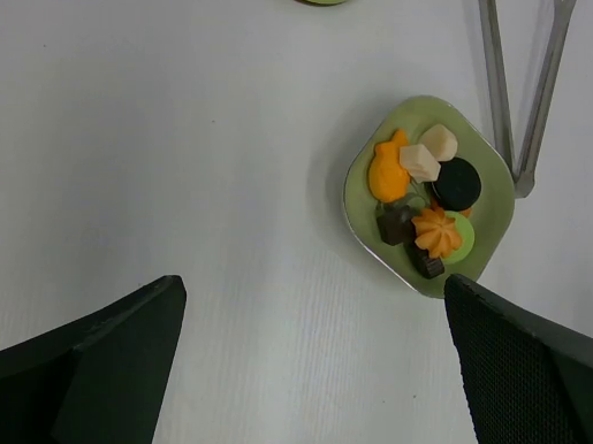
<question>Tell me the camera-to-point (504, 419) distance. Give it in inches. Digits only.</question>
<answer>4</answer>
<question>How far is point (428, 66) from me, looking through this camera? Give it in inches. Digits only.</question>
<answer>16</answer>
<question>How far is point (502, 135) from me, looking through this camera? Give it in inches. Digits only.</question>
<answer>17</answer>
